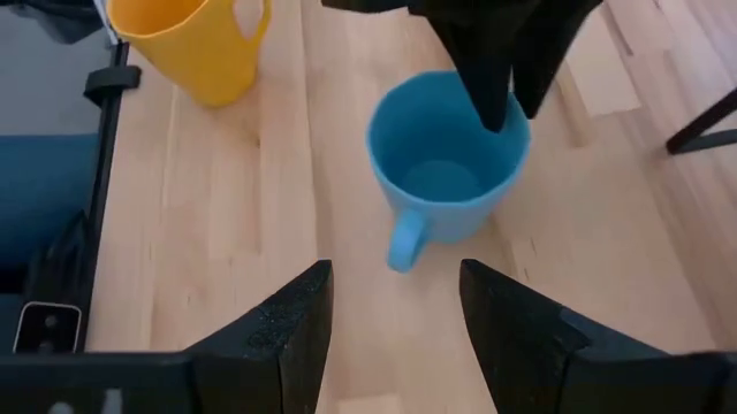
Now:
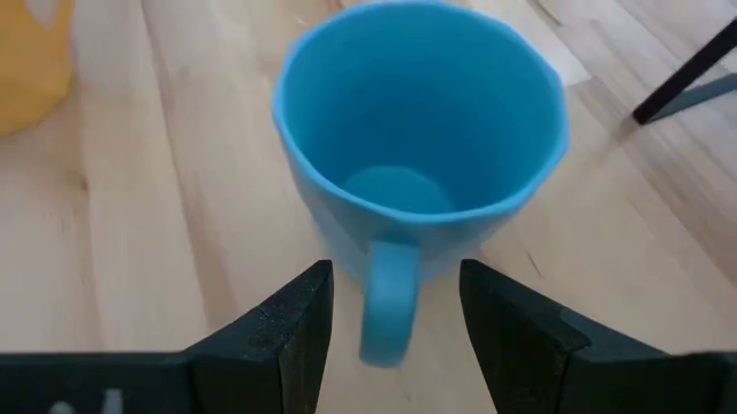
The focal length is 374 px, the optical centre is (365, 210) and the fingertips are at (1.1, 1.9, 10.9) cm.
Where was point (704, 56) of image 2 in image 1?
[716, 110]
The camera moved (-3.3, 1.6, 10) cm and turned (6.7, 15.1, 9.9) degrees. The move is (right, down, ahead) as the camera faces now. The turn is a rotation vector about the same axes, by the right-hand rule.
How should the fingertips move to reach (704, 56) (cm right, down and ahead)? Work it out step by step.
In image 1: (716, 110)
Lens distortion: small
With the camera's turn undone = (716, 110) rotated by (-6.7, -15.1, -9.9) degrees = (545, 129)
Shift in x = 545 - 704 = -159 px
Pixels from centre = 545 - 365 = 180 px
Depth = (focal length × move right - pixels from centre × move ahead) / shift = (374 × (-3.3) - 180 × 10) / (-159) = (-1234.2 - 1800) / (-159) = -3034.2 / (-159) = 19.1 cm
Right of the camera ≈ 17.5 cm
Down from the camera ≈ -8.0 cm
Offset = (right, down, depth) - fingertips = (17.5, -8.0, 19.1) - (1.1, 1.9, 10.9) = (16.4, -9.9, 8.2) cm
Between the fingers? no
